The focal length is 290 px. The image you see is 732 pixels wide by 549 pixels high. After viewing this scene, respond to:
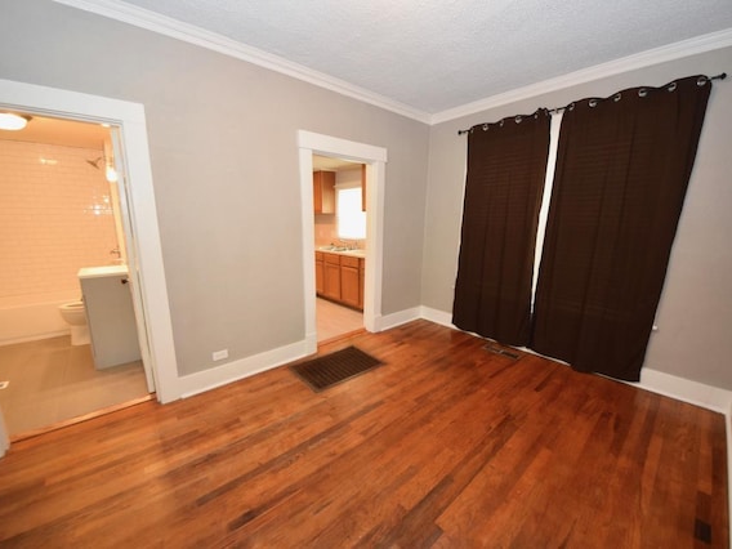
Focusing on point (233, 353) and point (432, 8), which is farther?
point (233, 353)

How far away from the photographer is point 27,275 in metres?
3.70

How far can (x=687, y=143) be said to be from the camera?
6.67 feet

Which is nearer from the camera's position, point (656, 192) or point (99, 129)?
point (656, 192)

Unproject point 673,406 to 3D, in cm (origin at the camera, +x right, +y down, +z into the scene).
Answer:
(241, 103, 220)

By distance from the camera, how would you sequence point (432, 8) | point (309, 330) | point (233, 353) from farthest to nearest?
point (309, 330)
point (233, 353)
point (432, 8)

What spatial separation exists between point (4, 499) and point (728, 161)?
479cm

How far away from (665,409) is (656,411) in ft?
0.35

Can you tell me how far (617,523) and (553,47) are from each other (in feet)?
9.76

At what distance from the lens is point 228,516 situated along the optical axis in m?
1.40

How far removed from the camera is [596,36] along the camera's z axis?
1961mm

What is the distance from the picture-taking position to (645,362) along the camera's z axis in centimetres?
240

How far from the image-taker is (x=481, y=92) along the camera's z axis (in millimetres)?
2890

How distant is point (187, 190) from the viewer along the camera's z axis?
2115mm

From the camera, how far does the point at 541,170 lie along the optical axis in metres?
2.76

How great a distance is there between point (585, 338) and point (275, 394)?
2798 millimetres

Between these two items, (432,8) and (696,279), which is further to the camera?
(696,279)

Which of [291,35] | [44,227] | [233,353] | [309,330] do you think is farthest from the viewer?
[44,227]

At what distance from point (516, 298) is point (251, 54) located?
327 centimetres

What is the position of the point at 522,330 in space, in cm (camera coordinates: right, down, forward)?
(169, 60, 306)

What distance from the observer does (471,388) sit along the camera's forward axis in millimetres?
2452

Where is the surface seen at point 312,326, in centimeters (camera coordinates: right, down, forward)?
(-56, 55, 301)

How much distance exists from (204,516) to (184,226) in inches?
70.1
